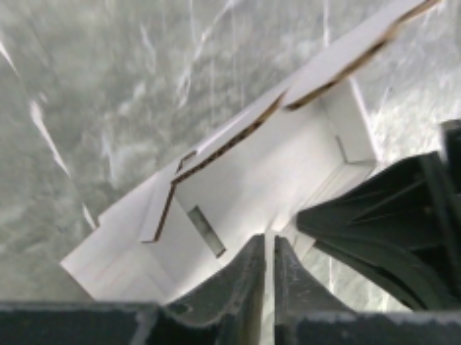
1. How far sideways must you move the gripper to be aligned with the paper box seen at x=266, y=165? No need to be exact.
Looks like 5 millimetres to the left.
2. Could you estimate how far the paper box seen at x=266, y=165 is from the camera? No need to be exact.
It's 207 millimetres away.
